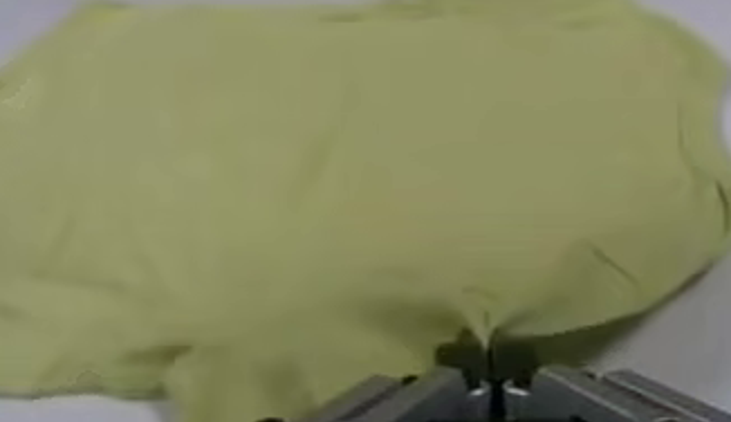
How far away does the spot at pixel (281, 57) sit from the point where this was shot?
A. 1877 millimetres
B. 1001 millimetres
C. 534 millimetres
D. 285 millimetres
C
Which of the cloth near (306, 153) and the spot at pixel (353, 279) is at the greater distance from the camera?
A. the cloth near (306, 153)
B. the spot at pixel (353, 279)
A
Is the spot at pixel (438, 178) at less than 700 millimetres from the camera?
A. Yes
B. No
A
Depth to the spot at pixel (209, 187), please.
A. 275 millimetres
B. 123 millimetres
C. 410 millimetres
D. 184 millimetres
C
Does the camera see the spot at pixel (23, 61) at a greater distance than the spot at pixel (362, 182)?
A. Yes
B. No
A
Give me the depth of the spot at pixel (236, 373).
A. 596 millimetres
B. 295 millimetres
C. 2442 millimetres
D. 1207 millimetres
B
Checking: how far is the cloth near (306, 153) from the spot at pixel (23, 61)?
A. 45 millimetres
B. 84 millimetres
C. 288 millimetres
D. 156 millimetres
C
